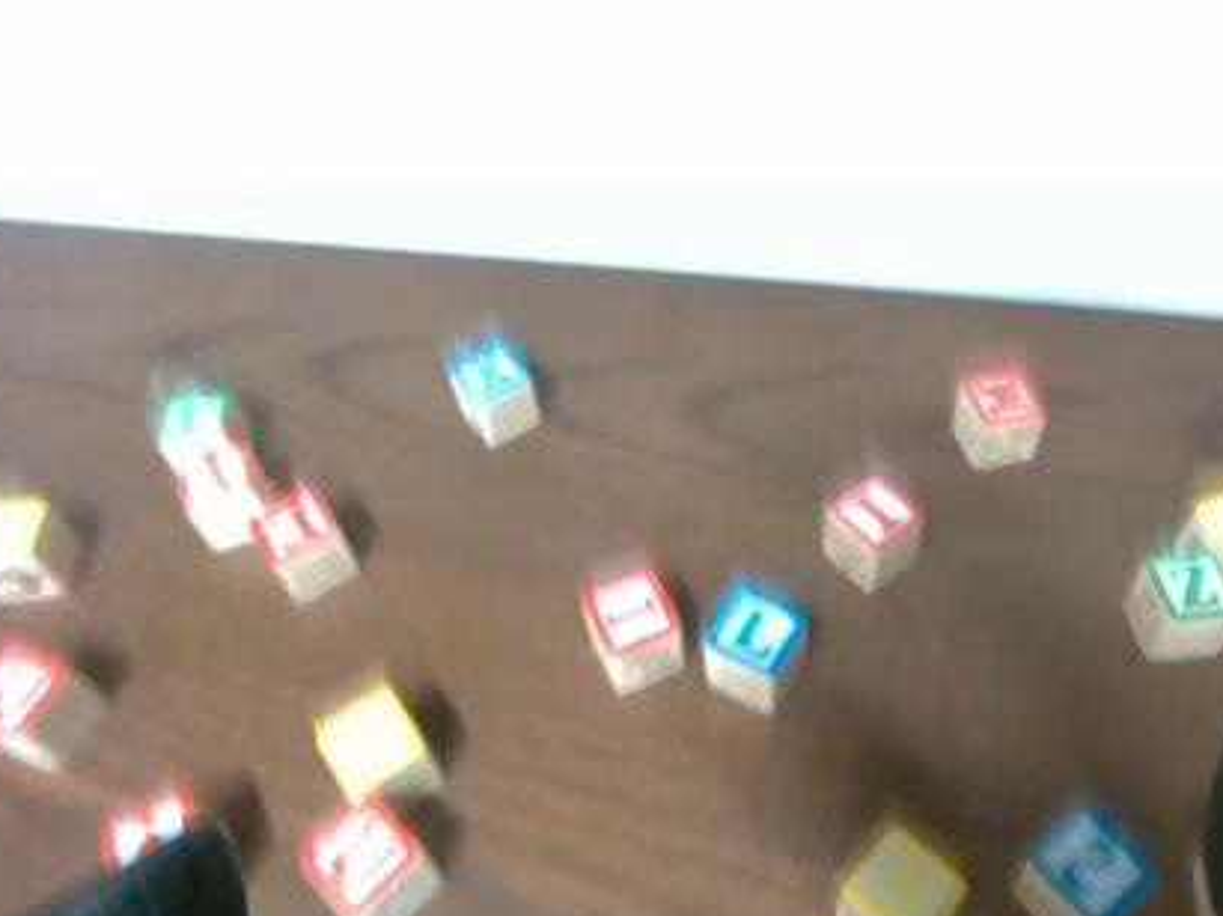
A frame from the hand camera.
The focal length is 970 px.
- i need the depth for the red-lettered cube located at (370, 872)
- 0.316 m
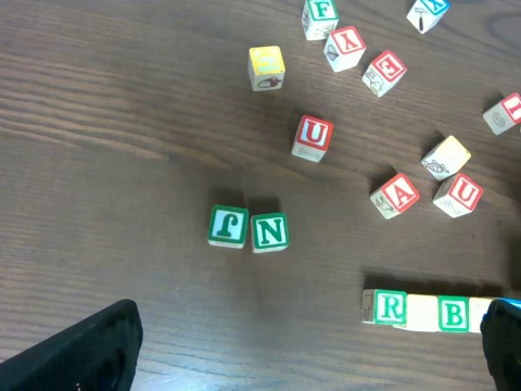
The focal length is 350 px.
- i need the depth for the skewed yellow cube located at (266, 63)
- 0.339 m
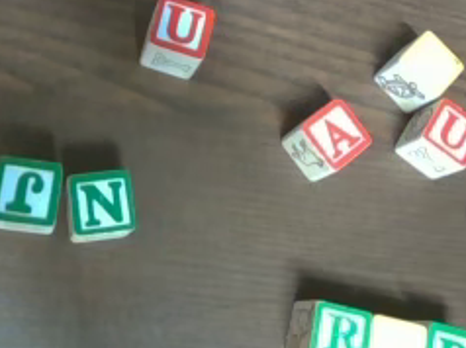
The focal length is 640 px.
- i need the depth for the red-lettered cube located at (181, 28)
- 0.329 m
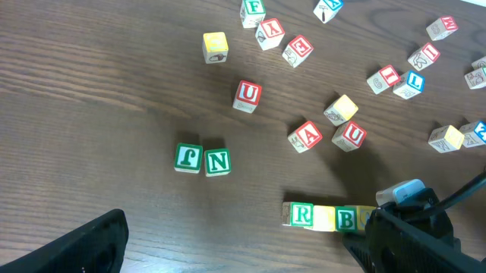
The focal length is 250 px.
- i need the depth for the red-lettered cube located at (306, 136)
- 0.331 m
